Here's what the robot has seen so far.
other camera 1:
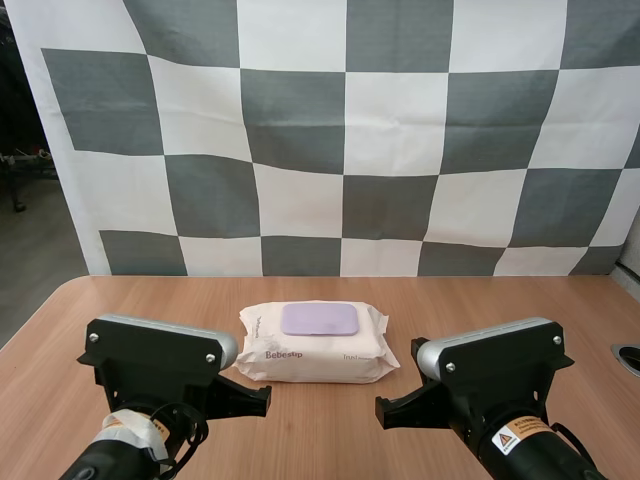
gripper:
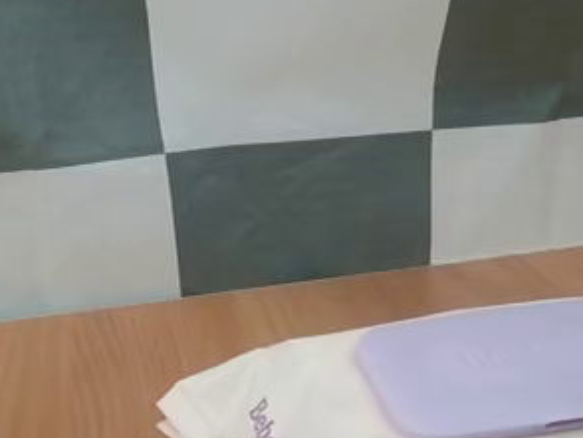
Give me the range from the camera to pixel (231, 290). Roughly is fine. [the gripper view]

46 cm

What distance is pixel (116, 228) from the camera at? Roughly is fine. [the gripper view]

43 cm

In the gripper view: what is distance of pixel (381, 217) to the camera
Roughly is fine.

47 cm

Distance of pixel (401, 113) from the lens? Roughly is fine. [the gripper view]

45 cm

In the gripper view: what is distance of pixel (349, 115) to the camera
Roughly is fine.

44 cm

